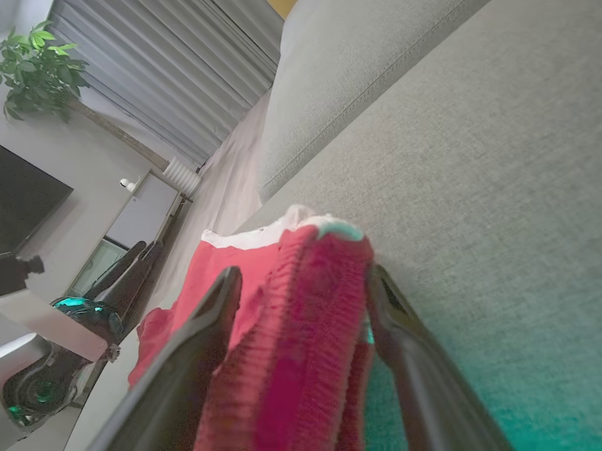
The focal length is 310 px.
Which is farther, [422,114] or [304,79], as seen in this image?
[304,79]

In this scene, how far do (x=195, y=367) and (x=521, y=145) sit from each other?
14.6 centimetres

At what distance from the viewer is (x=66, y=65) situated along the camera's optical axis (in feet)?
8.723

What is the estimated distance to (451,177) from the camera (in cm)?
14.7

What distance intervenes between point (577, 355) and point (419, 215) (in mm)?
81

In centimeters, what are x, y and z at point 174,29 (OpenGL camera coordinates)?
(-124.0, 192.1, -313.4)

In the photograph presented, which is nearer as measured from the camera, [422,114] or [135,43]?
[422,114]

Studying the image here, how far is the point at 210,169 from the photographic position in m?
3.420

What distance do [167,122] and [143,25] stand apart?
967mm

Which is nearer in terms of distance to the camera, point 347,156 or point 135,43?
point 347,156

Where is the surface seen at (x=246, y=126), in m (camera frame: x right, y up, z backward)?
(-0.547, 0.978, -3.159)

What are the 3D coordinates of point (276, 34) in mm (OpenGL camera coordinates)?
(-235, 1859, -3133)

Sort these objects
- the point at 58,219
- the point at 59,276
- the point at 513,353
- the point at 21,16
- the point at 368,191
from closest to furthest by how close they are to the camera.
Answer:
the point at 513,353, the point at 368,191, the point at 59,276, the point at 58,219, the point at 21,16

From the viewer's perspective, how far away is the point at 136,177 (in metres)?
3.137

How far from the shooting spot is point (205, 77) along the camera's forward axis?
11.197 ft

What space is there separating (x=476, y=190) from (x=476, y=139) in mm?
33

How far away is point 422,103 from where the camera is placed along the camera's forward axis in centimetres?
21.0

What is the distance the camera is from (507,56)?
0.566ft

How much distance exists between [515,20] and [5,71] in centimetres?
369.1

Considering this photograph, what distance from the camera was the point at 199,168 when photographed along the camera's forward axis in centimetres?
403.0

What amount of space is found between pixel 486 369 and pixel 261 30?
362.7 centimetres

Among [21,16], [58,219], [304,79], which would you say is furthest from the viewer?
[21,16]

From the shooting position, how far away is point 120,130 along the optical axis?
306.4 cm
